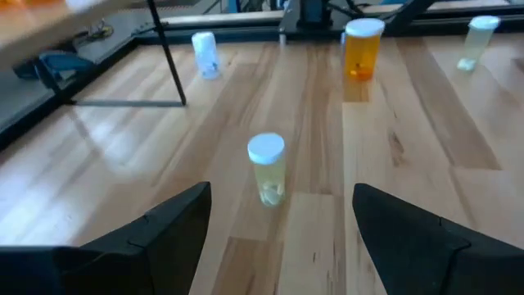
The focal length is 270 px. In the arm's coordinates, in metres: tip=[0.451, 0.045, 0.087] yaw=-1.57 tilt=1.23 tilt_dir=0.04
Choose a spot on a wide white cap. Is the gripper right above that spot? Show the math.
Wide white cap: pixel (485, 21)
Spot straight below the gripper: (297, 293)
Gap right in the image ≈ 0.249 m
Gap up in the image ≈ 0.263 m
Image right, in the arm's axes = (cos(yaw), sin(yaw)) = (cos(-1.57), sin(-1.57)) = (0.001, -1.000)
Image up, in the arm's axes = (-sin(yaw), cos(yaw)) = (1.000, 0.001)
Move = gap right × image right + gap up × image up = 0.249 × (0.001, -1.000) + 0.263 × (1.000, 0.001) = (0.263, -0.249) m
New position = tip + move = (0.451, 0.045) + (0.263, -0.249) = (0.714, -0.204) m
Distance to move = √(0.263² + (-0.249)²) = 0.362 m
Lined up (within 0.02 m)? 0.362 ≥ 0.02, so no
